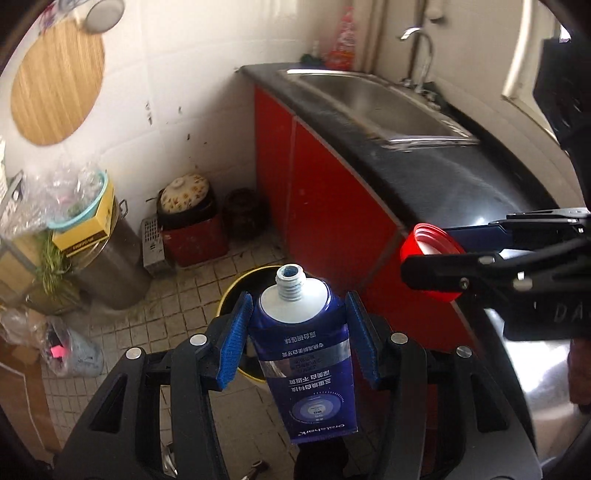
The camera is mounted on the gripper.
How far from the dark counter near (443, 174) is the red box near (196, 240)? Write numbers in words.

ninety-three centimetres

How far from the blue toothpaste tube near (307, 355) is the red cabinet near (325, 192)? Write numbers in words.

forty-five centimetres

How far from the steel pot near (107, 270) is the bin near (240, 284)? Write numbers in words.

sixty-six centimetres

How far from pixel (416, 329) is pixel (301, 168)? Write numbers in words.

forty-eight centimetres

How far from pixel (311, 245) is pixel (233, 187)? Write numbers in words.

fifty-eight centimetres

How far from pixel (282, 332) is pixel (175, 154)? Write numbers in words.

ninety-five centimetres

